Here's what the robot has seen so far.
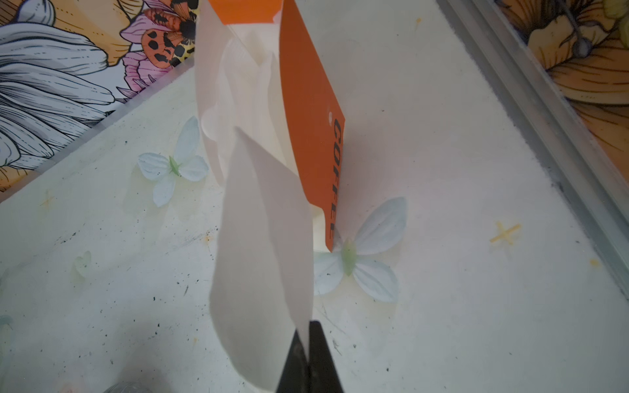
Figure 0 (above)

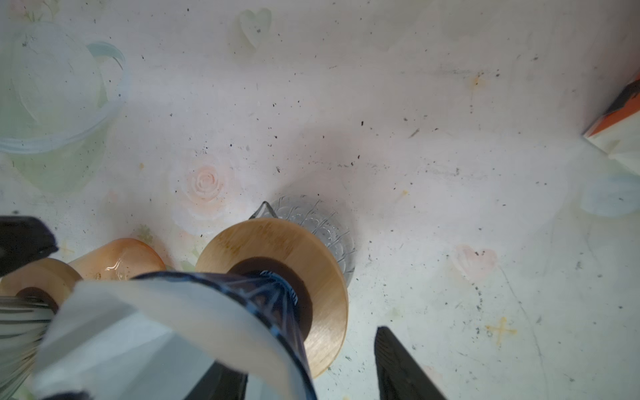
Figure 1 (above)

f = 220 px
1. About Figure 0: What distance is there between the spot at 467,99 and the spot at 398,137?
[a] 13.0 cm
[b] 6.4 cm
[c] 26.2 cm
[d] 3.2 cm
b
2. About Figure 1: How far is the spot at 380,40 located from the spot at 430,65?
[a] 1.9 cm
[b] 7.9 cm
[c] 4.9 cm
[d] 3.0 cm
c
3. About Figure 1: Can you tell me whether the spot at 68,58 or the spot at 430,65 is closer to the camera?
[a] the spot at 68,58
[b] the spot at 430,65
b
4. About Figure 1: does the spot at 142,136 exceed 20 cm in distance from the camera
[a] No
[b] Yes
b
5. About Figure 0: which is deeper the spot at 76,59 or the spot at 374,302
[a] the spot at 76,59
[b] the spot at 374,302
a
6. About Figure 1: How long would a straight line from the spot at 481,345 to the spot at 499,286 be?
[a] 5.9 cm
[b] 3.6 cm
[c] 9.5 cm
a
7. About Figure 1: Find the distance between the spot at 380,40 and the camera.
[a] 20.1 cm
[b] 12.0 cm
a
